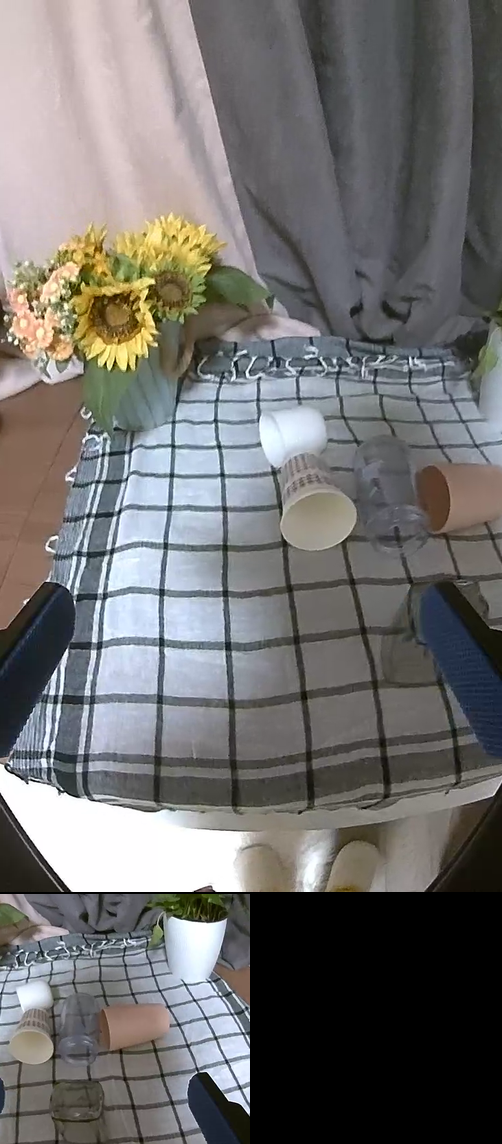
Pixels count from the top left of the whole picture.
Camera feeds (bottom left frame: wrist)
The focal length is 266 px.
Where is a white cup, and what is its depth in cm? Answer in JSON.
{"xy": [34, 994], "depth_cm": 50.6}
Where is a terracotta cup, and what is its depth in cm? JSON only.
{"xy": [134, 1026], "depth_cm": 41.6}
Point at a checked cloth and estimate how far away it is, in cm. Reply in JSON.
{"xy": [152, 1096], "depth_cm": 37.5}
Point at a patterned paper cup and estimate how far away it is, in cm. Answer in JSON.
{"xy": [33, 1037], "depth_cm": 41.4}
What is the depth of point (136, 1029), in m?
0.42
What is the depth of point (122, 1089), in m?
0.39
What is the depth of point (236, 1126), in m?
0.08
